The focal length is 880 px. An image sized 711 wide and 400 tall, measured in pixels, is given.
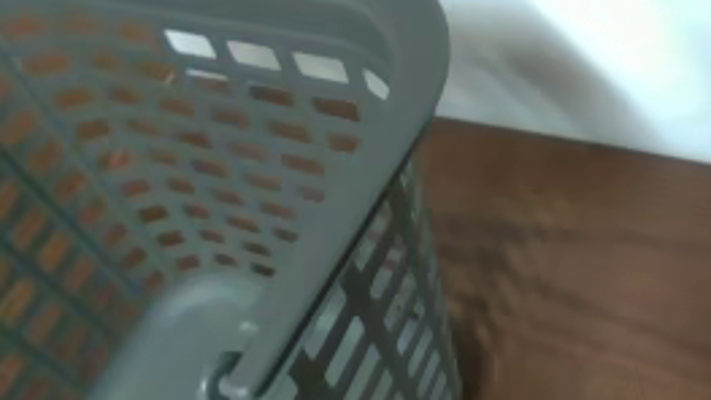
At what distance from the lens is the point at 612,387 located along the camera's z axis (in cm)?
49.0

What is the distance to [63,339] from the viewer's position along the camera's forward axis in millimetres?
537

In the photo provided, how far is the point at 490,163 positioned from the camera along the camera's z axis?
0.62 m

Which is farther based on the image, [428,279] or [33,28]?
[33,28]

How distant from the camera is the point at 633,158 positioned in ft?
1.92

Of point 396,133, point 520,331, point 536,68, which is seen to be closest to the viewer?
point 396,133

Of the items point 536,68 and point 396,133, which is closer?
point 396,133

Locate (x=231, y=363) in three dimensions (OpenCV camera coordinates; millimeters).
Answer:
(-34, 46, 247)

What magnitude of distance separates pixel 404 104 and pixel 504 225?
31.7 centimetres

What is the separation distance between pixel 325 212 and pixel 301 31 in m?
0.11

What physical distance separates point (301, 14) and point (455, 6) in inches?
9.66

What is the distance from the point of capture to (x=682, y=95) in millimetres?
533

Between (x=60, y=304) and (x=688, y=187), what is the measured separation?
1.293ft

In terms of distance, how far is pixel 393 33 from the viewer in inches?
12.01

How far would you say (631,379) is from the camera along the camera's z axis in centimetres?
48.9

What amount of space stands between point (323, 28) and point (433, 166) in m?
0.30

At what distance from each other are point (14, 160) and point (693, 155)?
40.8 cm

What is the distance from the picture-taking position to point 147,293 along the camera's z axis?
58.5 centimetres

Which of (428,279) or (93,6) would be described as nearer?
(428,279)

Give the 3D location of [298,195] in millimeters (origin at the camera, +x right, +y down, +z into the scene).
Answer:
(-27, -1, 462)

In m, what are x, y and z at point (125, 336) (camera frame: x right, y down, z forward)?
(-0.145, 0.088, 0.578)

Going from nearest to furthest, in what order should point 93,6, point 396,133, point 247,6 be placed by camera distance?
point 396,133 → point 247,6 → point 93,6

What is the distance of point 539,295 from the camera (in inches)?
21.39
